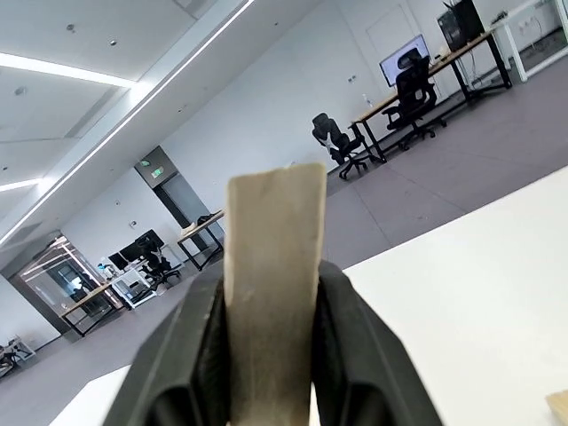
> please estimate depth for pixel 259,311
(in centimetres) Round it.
7 centimetres
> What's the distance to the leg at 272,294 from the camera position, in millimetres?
67 millimetres
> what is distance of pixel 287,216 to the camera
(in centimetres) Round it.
7 centimetres
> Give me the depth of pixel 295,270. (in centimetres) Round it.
7 centimetres
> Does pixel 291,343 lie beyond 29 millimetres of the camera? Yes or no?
Yes
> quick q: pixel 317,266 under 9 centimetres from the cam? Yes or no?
Yes
